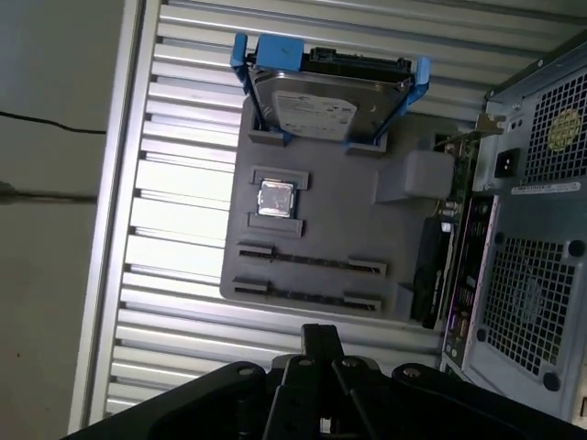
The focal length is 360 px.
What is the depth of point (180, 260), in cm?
37.4
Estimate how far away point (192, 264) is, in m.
0.374
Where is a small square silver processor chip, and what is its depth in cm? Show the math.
Position in the image: (276, 197)
Opposite edges: (257, 196), (294, 200)
Apparent size = sqrt((294 - 257)**2 + (200 - 196)**2) = 37 px
Actual size ~ 3.5 cm
Depth = focal length * actual size / apparent size = 360 * 3.5 / 37 = 34.1 cm
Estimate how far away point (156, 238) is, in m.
0.374
